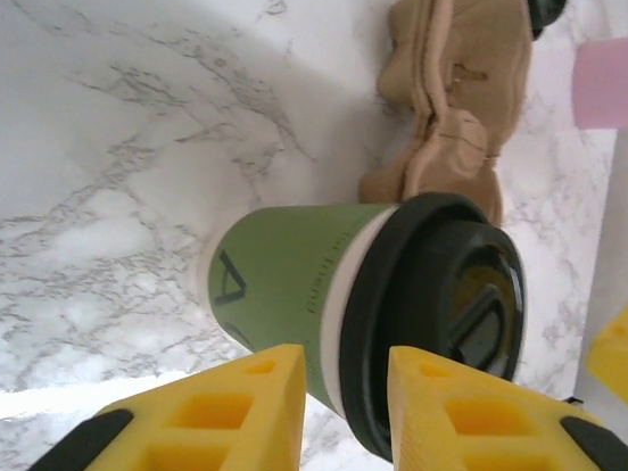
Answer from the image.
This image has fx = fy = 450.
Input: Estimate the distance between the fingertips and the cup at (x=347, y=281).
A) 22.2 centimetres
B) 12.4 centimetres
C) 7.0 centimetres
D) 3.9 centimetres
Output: D) 3.9 centimetres
